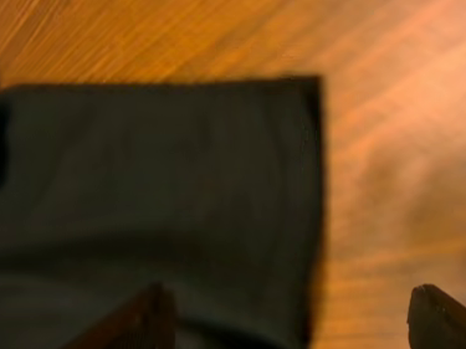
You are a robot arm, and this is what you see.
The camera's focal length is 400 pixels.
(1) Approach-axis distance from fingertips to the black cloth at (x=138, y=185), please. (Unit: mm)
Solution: The black cloth at (x=138, y=185) is 141 mm ahead.
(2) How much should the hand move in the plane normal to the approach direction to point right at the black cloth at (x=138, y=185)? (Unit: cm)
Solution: It's 9.3 cm to the left and 4.5 cm down.
